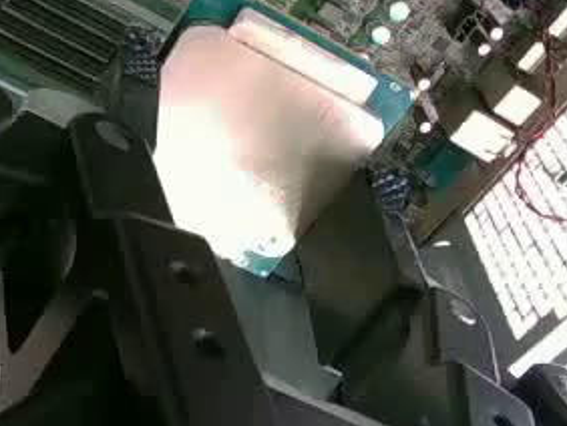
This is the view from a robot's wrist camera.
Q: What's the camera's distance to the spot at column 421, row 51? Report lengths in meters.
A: around 0.353 meters
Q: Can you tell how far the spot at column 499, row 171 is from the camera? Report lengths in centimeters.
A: around 35.2 centimeters
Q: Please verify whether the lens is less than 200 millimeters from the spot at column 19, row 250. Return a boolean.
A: true
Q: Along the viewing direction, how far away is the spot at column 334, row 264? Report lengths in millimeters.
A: around 147 millimeters
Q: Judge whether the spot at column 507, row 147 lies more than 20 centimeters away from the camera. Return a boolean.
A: true
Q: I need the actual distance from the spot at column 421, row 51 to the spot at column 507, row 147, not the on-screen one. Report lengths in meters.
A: around 0.055 meters
